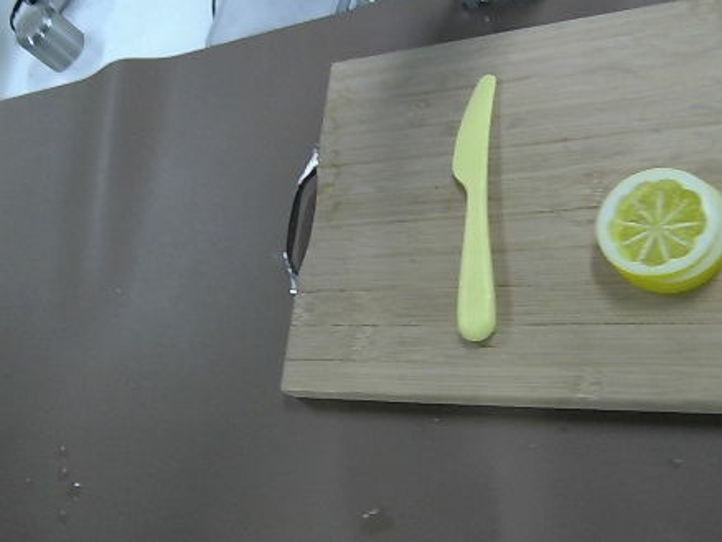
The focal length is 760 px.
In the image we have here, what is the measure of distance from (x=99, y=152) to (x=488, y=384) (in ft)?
1.353

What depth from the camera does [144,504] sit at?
501 millimetres

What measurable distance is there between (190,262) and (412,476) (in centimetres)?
23.9

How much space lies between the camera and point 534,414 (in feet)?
1.340

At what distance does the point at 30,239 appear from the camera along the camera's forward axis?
2.142 ft

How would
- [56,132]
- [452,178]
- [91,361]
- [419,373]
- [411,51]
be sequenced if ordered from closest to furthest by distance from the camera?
[419,373] → [452,178] → [411,51] → [91,361] → [56,132]

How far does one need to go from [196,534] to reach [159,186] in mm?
272

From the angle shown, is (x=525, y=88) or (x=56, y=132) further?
(x=56, y=132)

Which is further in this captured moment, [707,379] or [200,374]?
[200,374]

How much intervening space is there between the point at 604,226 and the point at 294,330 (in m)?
0.197

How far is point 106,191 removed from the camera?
63.1 centimetres

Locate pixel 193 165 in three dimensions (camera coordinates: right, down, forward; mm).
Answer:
(-130, -82, 597)

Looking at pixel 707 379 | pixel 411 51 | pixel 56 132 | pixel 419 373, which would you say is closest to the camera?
pixel 707 379

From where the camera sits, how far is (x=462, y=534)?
0.401 metres

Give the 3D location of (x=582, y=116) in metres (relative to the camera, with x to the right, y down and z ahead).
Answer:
(0.128, -0.090, 0.443)

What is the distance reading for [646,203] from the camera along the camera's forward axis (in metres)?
0.386

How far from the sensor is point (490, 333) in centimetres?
41.4

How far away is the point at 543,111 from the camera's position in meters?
0.456

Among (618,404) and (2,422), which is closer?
(618,404)

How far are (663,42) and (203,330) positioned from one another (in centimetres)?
34.5

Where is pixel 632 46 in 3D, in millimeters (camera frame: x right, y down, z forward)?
(158, -130, 446)

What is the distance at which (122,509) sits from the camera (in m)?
0.507

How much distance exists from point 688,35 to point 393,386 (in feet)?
0.852
